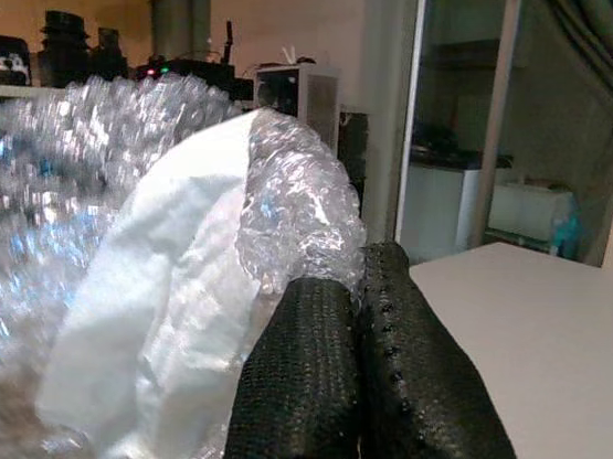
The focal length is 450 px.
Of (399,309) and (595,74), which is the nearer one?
(399,309)

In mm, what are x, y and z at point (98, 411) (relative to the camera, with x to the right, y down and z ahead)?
(-51, 45, 111)

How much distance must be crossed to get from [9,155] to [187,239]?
0.058 metres

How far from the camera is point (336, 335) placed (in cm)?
6.7

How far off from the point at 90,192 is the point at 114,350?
0.147 feet

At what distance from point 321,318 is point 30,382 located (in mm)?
90

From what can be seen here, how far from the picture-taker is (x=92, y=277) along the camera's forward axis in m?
0.114

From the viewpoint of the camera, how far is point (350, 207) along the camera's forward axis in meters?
0.104

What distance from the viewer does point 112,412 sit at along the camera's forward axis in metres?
0.110

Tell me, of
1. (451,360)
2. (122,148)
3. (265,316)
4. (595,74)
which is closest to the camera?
(451,360)

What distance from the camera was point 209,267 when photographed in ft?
0.349

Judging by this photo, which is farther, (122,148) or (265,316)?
(122,148)

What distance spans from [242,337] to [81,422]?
0.051 metres

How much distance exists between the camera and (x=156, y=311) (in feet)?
0.362

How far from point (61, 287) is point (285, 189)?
6.5 centimetres

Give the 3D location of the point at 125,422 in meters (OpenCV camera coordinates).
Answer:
(-0.044, 0.047, 0.109)

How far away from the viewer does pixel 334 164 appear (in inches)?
4.59

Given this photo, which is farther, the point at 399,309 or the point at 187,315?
the point at 187,315

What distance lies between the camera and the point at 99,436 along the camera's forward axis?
0.366 feet

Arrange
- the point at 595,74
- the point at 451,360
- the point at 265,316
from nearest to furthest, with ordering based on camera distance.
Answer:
the point at 451,360 → the point at 265,316 → the point at 595,74

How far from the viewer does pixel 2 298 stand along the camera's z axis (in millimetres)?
119

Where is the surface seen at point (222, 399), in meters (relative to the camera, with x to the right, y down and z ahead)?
(-0.019, 0.038, 0.100)

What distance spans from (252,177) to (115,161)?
0.043 m
